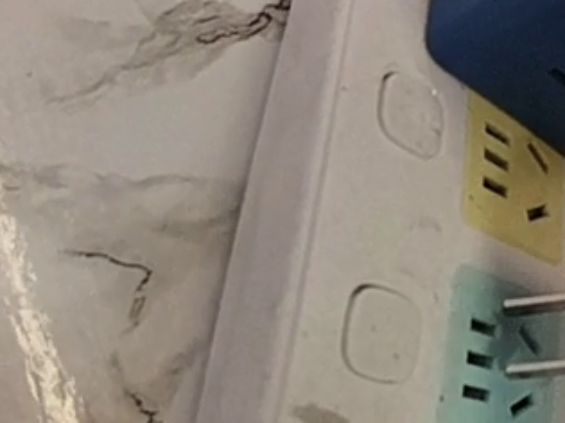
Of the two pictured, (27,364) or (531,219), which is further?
(531,219)

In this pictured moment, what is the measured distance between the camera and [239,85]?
129 millimetres

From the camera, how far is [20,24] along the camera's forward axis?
0.350ft

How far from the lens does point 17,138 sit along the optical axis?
0.102 metres

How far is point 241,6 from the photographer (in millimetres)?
134

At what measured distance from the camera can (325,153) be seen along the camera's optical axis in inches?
3.89

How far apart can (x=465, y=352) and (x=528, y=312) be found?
0.056 ft

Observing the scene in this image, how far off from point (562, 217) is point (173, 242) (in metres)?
0.085

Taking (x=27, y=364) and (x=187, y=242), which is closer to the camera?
(x=27, y=364)

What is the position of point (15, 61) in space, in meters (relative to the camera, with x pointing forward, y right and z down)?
(0.105, -0.050, -0.028)

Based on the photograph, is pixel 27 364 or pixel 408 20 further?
pixel 408 20

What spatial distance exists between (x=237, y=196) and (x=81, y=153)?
0.033m

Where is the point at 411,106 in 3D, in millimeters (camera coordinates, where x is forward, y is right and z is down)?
(110, 24, -20)

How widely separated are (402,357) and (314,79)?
0.051m

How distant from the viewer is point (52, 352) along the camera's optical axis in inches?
3.84

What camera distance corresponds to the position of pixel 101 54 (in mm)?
114

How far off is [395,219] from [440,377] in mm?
29

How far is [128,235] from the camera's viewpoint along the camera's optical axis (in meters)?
0.109

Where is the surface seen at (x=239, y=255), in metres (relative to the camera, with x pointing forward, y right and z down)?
(0.102, -0.007, 0.007)

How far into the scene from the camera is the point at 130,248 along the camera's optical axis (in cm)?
10.9

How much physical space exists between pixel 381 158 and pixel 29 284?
0.212 feet
